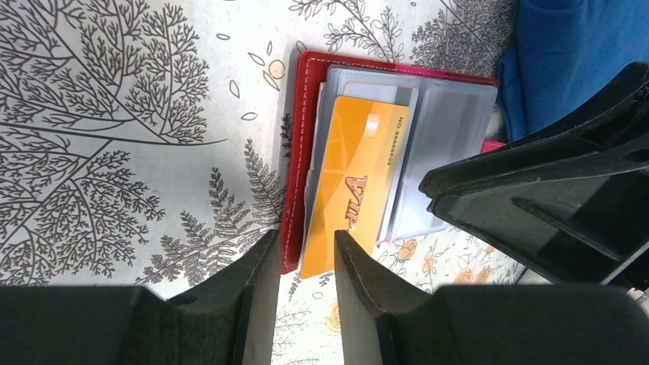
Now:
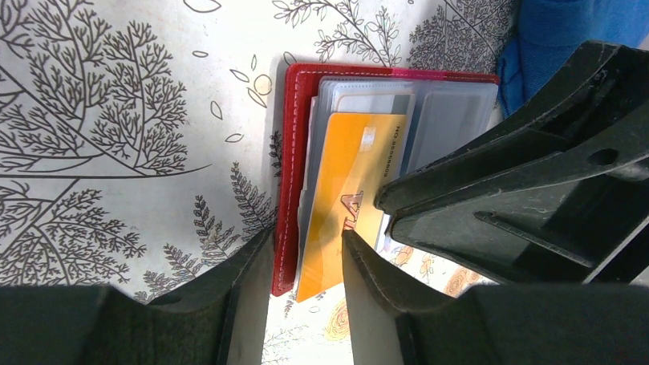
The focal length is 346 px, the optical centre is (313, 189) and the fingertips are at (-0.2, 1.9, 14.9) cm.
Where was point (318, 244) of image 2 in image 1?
[323, 224]
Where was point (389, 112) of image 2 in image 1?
[392, 102]
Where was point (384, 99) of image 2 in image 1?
[387, 89]
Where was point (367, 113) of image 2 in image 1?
[371, 100]
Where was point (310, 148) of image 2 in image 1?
[318, 130]
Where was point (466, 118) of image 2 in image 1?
[466, 115]
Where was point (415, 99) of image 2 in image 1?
[417, 93]
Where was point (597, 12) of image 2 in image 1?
[590, 19]
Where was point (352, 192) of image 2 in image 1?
[356, 175]
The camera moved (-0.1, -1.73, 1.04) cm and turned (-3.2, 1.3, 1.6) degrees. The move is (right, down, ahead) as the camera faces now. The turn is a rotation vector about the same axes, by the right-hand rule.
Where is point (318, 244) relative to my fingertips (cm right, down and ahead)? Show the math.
Match in image 1: (323, 224)
Lens distortion: small
Corrected for the turn = (323, 224) rotated by (3.2, -1.3, -1.6) degrees = (316, 204)
Disparity in y = 204 - 244 = -40 px
Pixels from centre = 204 - 189 = 15 px
Depth = (focal length * move down - pixels from centre * move ahead) / disparity = (346 * (-1.73) - 15 * 1.04) / (-40) = (-598.58 - 15.6) / (-40) = -614.18 / (-40) = 15.4 cm
Right of the camera = (x - centre x) * depth / focal length = (318 - 313) * 15.4 / 346 = 0.2 cm
Down from the camera = (y - centre y) * depth / focal length = (244 - 189) * 15.4 / 346 = 2.4 cm
From the fingertips = (right, down, depth) - fingertips = (0.2, 2.4, 15.4) - (-0.2, 1.9, 14.9) = (0.4, 0.5, 0.5) cm
If I closed now, would that point be between the fingertips? yes
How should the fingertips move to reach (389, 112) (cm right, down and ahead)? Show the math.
Match in image 1: (392, 102)
Lens distortion: small
Corrected for the turn = (392, 102) rotated by (3.2, -1.3, -1.6) degrees = (382, 80)
Disparity in y = 80 - 112 = -32 px
Pixels from centre = 80 - 189 = -109 px
Depth = (focal length * move down - pixels from centre * move ahead) / disparity = (346 * (-1.73) - (-109) * 1.04) / (-32) = (-598.58 - (-113.36)) / (-32) = -485.22 / (-32) = 15.2 cm
Right of the camera = (x - centre x) * depth / focal length = (389 - 313) * 15.2 / 346 = 3.3 cm
Down from the camera = (y - centre y) * depth / focal length = (112 - 189) * 15.2 / 346 = -3.4 cm
From the fingertips = (right, down, depth) - fingertips = (3.3, -3.4, 15.2) - (-0.2, 1.9, 14.9) = (3.5, -5.3, 0.3) cm
If I closed now, would that point be between the fingertips? no
